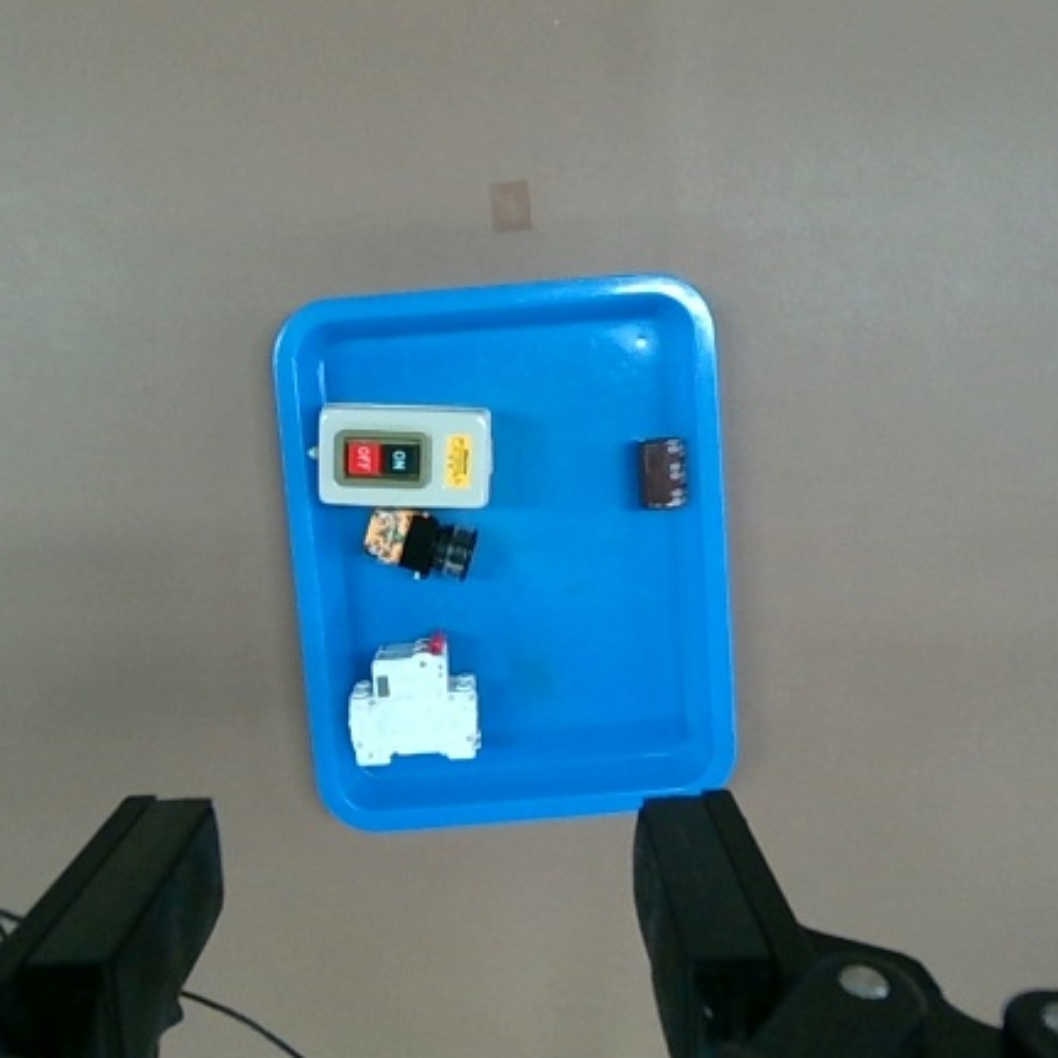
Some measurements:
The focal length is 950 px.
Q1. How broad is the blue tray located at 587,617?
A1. Approx. 0.262 m.

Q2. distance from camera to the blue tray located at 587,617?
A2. Approx. 0.612 m.

